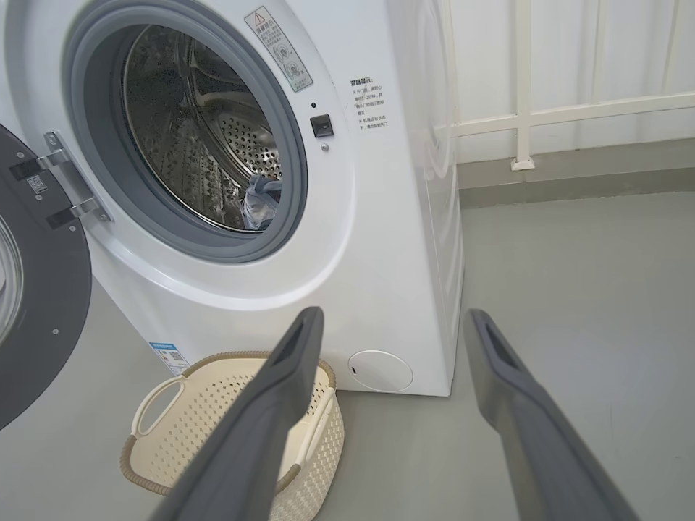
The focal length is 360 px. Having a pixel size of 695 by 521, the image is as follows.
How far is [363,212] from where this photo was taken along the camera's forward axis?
0.392m

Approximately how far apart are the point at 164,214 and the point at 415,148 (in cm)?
39.0

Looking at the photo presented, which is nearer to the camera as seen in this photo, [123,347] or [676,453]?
[676,453]

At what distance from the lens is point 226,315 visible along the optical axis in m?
0.574

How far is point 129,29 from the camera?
0.386 metres

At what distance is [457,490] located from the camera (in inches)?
17.30

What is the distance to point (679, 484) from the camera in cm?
36.4

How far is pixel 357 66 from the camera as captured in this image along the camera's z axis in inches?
12.28

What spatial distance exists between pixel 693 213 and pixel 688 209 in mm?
24

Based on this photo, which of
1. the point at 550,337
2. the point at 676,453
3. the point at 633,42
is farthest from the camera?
the point at 633,42

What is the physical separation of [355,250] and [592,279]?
1.841 feet

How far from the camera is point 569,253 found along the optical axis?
2.565 ft

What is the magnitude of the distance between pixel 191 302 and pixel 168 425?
0.184m

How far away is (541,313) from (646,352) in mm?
174

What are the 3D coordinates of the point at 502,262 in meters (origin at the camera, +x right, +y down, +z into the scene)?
(0.366, 0.005, 0.816)

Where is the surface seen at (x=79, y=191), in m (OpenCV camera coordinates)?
(-0.366, -0.095, 0.514)

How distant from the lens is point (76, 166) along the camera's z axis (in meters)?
0.505

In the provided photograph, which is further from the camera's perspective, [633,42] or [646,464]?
[633,42]

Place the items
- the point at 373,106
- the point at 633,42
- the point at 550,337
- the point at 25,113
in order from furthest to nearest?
1. the point at 633,42
2. the point at 550,337
3. the point at 25,113
4. the point at 373,106

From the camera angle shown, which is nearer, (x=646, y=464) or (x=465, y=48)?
(x=646, y=464)

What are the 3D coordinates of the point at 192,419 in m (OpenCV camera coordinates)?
(-0.242, 0.250, 0.582)

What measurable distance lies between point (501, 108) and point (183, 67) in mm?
795

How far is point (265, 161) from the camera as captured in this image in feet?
2.540
